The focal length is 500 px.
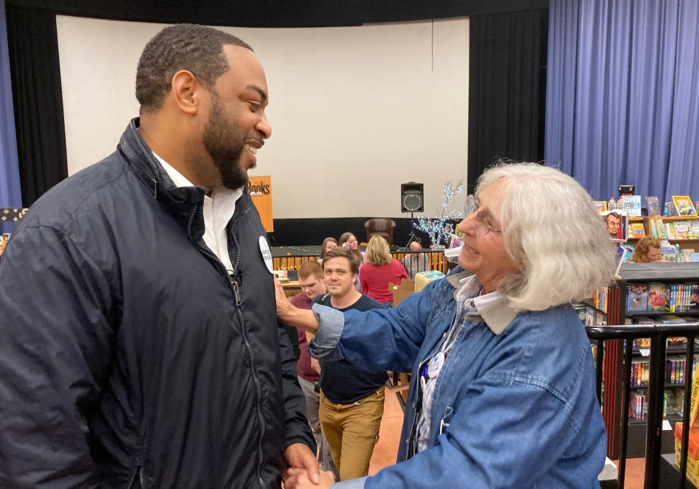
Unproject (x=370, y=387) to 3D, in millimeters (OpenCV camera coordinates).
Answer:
(115, 788, 2760)

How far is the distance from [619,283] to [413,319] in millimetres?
2647

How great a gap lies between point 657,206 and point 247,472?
30.3ft

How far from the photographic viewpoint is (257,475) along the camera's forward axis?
111 centimetres

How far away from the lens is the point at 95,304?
0.87 m

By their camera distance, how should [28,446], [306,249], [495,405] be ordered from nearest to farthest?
[28,446]
[495,405]
[306,249]

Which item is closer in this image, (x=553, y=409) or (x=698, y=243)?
(x=553, y=409)

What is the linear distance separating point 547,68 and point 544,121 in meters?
1.18

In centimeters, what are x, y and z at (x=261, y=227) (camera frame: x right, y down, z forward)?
(-23, -5, 132)

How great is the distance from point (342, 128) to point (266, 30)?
110 inches

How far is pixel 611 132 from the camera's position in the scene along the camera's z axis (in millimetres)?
9758

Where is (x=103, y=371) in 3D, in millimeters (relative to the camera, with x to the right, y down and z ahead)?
(-450, 232, 916)

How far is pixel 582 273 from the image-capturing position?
107 cm

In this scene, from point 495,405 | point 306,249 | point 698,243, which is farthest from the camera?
point 306,249

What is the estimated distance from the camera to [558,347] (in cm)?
104

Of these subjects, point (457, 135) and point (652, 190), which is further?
point (457, 135)

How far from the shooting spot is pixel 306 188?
12039 mm

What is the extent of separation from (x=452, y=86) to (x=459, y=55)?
0.66m

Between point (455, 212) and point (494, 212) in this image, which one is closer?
point (494, 212)

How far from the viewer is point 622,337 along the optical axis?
1.68 meters

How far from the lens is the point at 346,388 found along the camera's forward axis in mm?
2736

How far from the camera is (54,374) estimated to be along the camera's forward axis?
32.2 inches

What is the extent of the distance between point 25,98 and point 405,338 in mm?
11458
